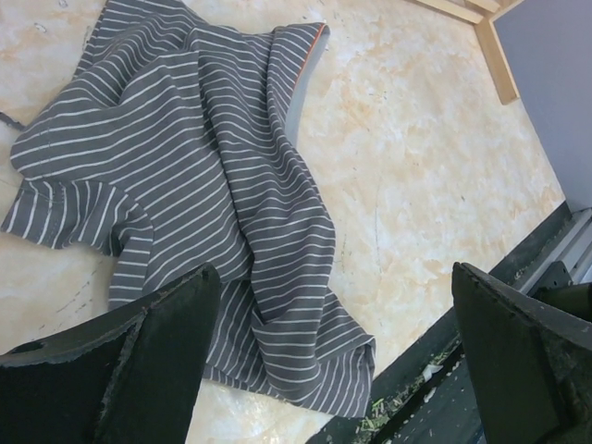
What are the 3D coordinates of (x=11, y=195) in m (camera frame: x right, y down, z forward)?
(-0.140, -0.013, 0.211)

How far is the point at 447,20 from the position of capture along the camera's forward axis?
1.747ft

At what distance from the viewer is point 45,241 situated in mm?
203

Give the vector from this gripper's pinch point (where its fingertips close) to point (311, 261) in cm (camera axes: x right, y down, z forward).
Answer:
(-0.5, 0.3, 8.4)

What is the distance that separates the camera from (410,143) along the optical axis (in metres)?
0.406

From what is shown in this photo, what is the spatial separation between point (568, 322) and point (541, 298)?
0.415 m

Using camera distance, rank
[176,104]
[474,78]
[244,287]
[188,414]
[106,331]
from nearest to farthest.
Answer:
[106,331], [188,414], [176,104], [244,287], [474,78]

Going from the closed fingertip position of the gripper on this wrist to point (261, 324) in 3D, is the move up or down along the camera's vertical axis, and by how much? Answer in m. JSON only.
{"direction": "down", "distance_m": 0.041}

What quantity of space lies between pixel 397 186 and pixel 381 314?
126 mm

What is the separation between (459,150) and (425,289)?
0.192 meters

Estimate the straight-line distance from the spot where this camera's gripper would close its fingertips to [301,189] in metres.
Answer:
0.116

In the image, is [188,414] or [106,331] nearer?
[106,331]

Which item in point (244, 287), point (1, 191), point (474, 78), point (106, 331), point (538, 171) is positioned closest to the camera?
point (106, 331)

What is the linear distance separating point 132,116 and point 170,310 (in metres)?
0.150

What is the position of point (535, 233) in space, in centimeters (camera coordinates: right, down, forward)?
(32.8, 1.6, 51.6)

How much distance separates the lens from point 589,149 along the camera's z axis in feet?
2.028

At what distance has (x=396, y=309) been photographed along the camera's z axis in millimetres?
330

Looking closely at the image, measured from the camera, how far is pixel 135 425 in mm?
90

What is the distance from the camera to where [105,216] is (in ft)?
0.683

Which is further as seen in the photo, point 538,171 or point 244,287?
point 538,171

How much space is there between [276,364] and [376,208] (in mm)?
175

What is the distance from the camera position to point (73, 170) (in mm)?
209

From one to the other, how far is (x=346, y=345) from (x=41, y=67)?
24.6 cm

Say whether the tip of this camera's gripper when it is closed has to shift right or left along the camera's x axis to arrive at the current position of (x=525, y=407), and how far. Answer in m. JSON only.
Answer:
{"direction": "right", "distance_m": 0.038}

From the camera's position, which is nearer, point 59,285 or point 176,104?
point 59,285

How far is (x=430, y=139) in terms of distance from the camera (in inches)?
16.87

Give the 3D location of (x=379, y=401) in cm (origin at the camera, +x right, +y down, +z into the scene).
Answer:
(6.7, 14.4, 31.3)
